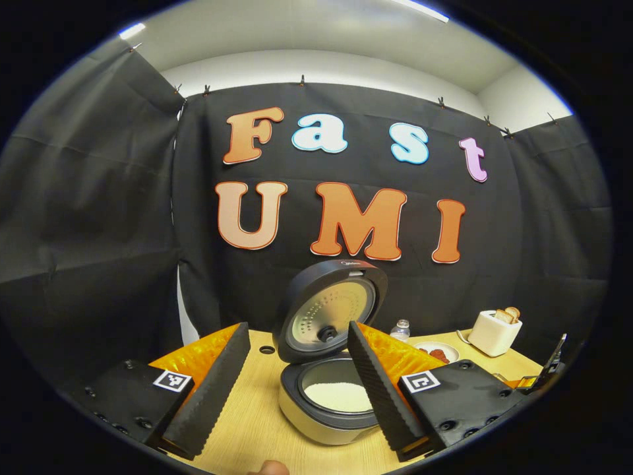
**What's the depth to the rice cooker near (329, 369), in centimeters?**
37.1 cm

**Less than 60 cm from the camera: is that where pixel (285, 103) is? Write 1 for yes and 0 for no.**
0

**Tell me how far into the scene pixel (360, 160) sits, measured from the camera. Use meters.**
0.779 m

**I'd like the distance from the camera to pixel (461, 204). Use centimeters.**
77.2 cm

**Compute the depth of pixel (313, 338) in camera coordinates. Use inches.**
14.0 in

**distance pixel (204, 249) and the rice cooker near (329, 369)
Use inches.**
30.2 in

